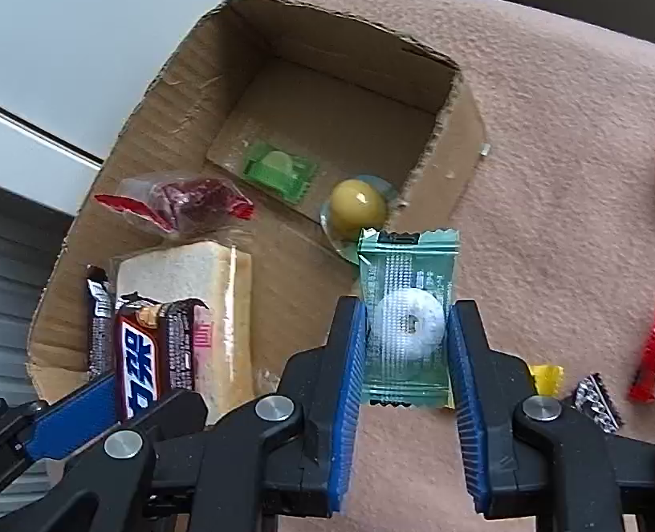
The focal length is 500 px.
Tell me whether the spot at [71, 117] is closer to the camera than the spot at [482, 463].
No.

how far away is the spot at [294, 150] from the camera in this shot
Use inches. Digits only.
11

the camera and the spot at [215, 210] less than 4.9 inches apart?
No.

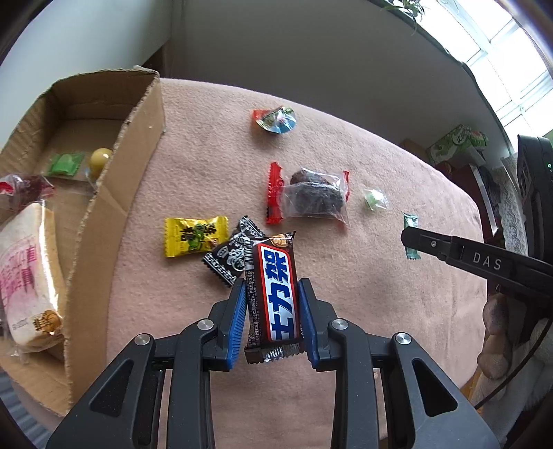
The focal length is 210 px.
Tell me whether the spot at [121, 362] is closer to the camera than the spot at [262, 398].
Yes.

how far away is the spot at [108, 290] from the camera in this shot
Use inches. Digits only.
5

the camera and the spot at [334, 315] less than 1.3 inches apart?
No.

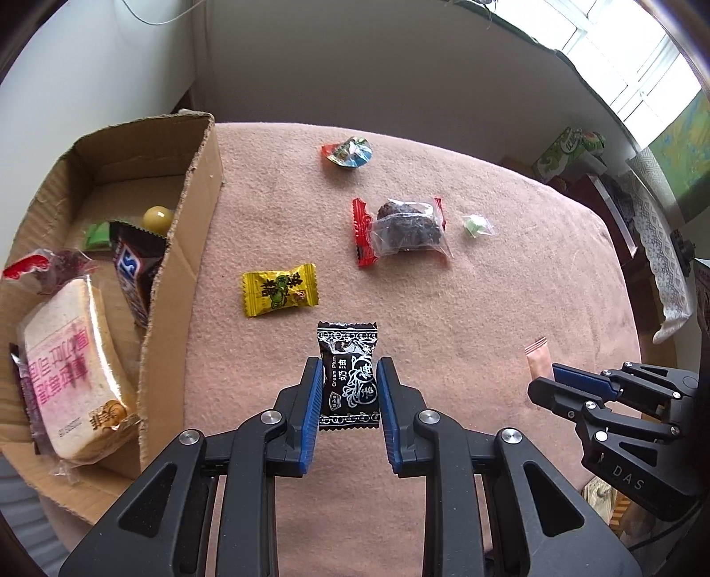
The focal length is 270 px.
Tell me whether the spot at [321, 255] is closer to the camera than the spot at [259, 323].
No.

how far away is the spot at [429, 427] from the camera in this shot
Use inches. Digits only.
3

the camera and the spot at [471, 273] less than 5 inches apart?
No.

